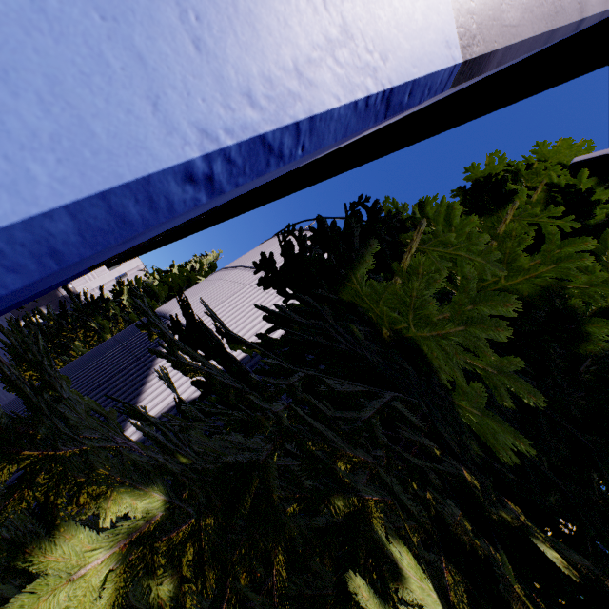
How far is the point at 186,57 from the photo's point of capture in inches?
14.7

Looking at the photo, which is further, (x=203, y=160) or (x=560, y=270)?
(x=560, y=270)

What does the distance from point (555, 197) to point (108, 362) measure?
950 cm

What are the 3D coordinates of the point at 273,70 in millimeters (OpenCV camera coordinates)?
(-46, -349, 455)

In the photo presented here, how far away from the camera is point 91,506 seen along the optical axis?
1537 millimetres

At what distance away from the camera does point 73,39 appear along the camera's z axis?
304mm

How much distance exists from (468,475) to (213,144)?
3.56m

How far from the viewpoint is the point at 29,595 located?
3.70 ft

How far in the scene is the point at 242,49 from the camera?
42 cm

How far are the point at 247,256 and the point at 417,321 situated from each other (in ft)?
35.3

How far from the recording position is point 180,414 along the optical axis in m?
6.15

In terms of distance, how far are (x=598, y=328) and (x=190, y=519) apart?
3233mm

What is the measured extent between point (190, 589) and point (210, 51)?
2.40m

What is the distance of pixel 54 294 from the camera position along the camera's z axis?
3709 centimetres

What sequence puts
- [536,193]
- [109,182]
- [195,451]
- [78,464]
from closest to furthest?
1. [109,182]
2. [78,464]
3. [195,451]
4. [536,193]

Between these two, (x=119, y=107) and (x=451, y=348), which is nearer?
(x=119, y=107)

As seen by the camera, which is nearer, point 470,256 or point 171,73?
point 171,73

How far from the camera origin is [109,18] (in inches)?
12.7

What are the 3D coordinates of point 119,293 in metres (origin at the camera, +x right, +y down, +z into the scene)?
(-12.79, -0.76, 21.05)

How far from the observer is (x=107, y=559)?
1.44 meters

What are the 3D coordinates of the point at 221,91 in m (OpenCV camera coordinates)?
(-0.11, -0.28, 0.40)

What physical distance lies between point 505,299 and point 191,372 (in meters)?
2.78

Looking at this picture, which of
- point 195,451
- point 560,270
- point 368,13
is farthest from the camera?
point 195,451
